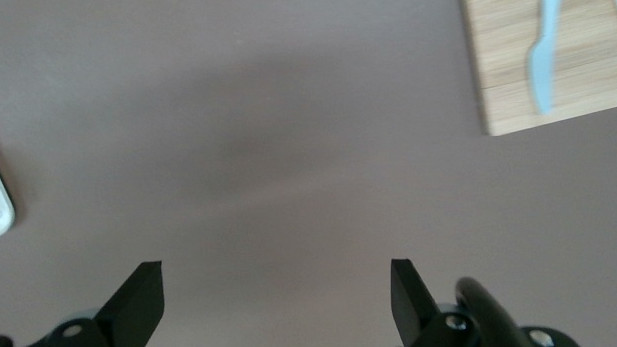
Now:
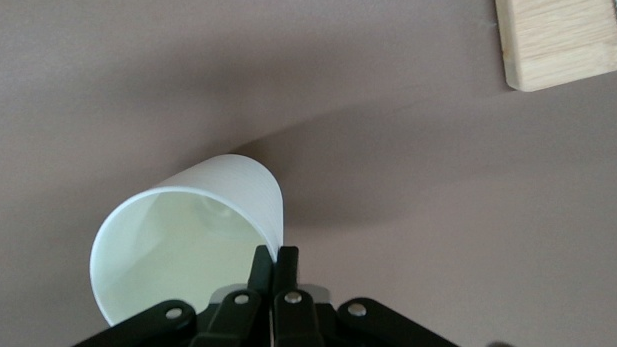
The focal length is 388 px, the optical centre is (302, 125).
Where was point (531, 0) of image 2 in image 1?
[494, 94]
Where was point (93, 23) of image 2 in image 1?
[282, 102]
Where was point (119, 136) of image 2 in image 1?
[288, 157]
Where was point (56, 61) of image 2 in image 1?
[261, 119]
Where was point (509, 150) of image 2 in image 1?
[488, 164]
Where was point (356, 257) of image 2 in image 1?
[408, 222]
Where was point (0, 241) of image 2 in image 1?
[215, 213]
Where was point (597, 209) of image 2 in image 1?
[535, 196]
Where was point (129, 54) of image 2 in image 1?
[298, 116]
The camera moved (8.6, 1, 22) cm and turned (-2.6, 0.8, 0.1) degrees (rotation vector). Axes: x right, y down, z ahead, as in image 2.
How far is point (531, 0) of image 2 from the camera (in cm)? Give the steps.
In image 1: (494, 94)
Lens distortion: small
Corrected for the turn = (494, 94) rotated by (2.6, -0.8, -0.1) degrees = (488, 76)
Parallax in y = 76 - 0 = 76 px
Pixels from centre = 76 - 125 = -49 px
Depth = (focal length × move down - pixels from centre × move ahead) / parallax = (388 × 1 - (-49) × 22) / 76 = (388 - (-1078)) / 76 = 1466 / 76 = 19.3 cm
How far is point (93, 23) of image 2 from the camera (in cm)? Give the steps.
In image 1: (282, 102)
Lens distortion: small
Corrected for the turn = (282, 102) rotated by (2.6, -0.8, -0.1) degrees = (276, 84)
Parallax in x = 276 - 93 = 183 px
Pixels from centre = 276 - 302 = -26 px
Depth = (focal length × move right - pixels from centre × move ahead) / parallax = (388 × 8.6 - (-26) × 22) / 183 = (3336.8 - (-572)) / 183 = 3908.8 / 183 = 21.4 cm
